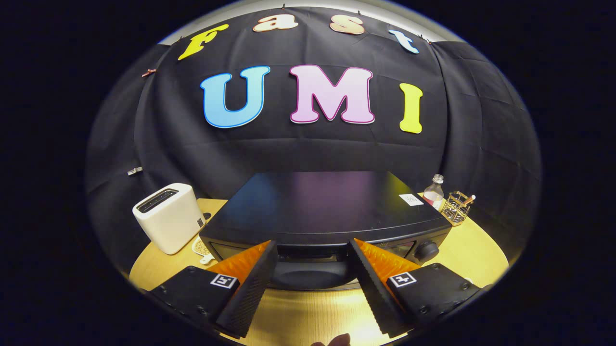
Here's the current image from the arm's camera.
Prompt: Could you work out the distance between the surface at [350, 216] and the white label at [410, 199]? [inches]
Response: 4.6 inches.

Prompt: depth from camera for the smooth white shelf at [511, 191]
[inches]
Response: Not in frame.

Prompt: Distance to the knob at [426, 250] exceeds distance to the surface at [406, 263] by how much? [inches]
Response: 2.7 inches.

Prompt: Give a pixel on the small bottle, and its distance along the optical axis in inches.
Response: [434, 192], 12.8 inches

